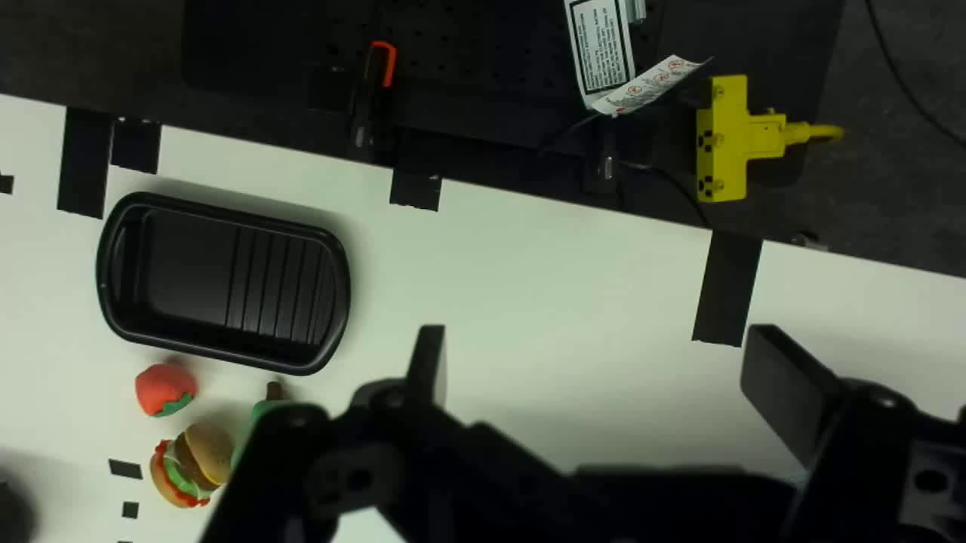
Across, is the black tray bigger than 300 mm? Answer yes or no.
no
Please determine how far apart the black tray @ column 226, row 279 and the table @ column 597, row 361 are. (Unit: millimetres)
395 mm
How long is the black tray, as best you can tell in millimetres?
256 mm
